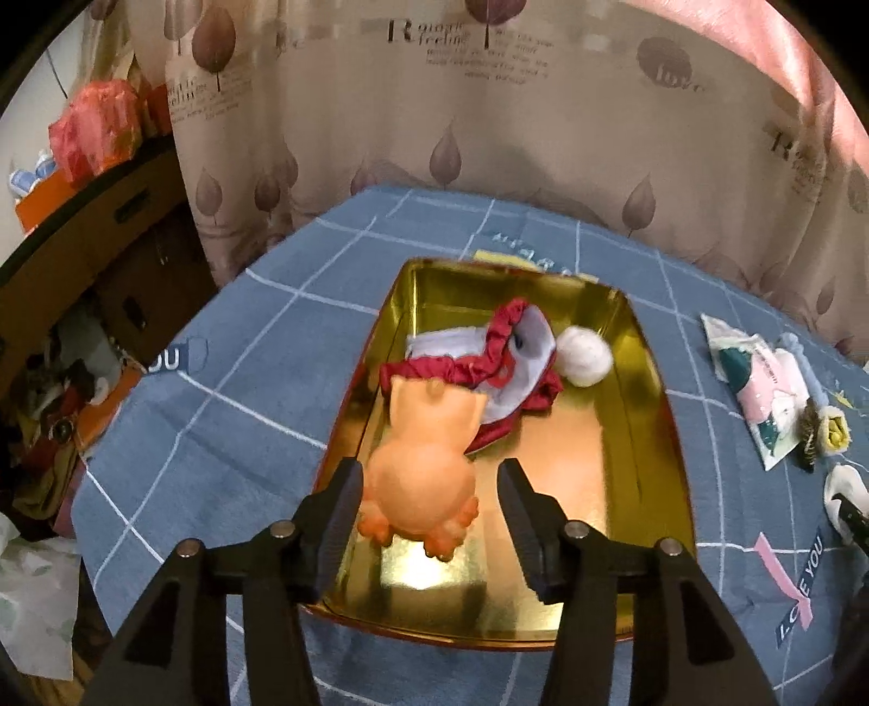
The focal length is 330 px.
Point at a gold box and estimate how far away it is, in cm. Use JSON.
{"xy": [604, 452], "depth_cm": 18.9}
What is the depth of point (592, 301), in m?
0.238
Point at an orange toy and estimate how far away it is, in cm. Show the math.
Position in the image: (421, 484)
Edge pixels: (372, 453), (474, 478)
Apparent size = √((474 − 372)² + (478 − 453)²) = 105 px
Real size ≈ 4.7 cm
Distance from the camera = focal length × real size / apparent size = 330 × 4.7 / 105 = 14.8 cm
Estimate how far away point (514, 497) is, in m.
0.096
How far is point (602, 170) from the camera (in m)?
0.342
